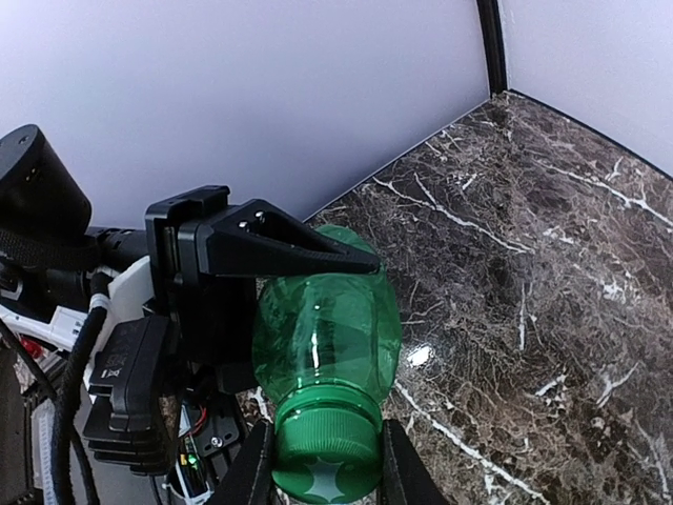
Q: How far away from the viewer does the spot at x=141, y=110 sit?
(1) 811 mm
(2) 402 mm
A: (2) 402 mm
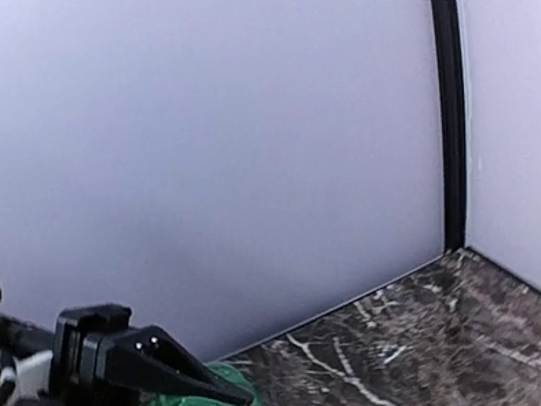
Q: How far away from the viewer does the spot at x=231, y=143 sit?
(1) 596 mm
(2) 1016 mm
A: (1) 596 mm
